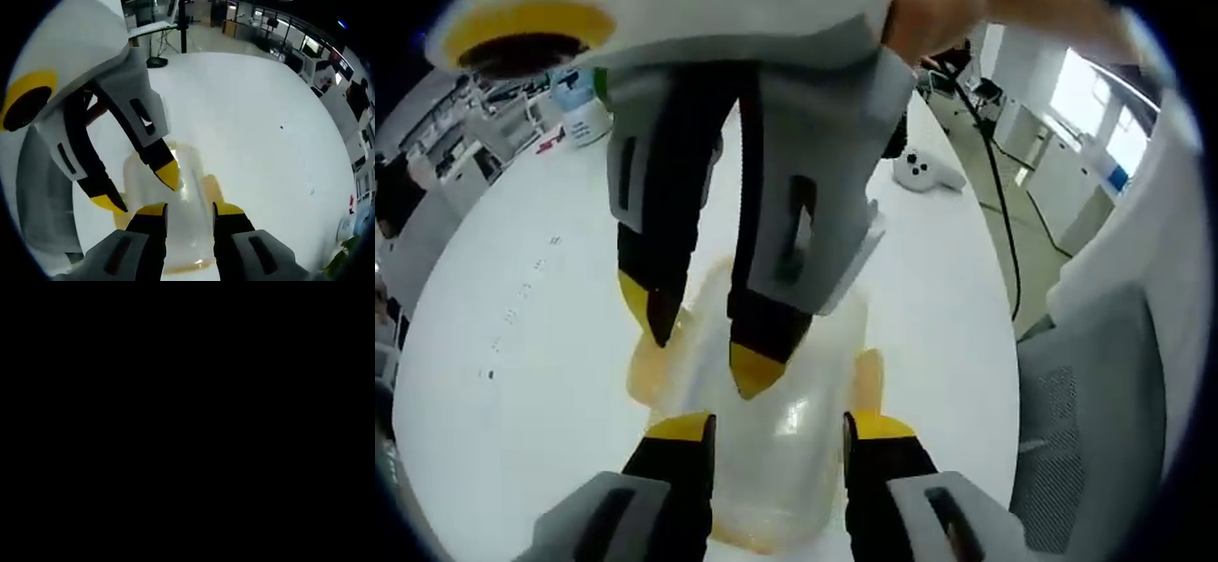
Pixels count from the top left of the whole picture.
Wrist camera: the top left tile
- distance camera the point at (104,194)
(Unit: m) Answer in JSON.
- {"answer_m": 0.086}
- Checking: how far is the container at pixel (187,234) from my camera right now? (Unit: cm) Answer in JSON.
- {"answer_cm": 17.3}
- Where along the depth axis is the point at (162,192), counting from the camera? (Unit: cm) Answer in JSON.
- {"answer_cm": 20.9}
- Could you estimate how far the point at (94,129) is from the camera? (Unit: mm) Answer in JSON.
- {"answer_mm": 277}
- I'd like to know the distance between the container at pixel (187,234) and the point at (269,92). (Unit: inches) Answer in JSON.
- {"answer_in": 19.4}
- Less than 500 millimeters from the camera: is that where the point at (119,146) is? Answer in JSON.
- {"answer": true}
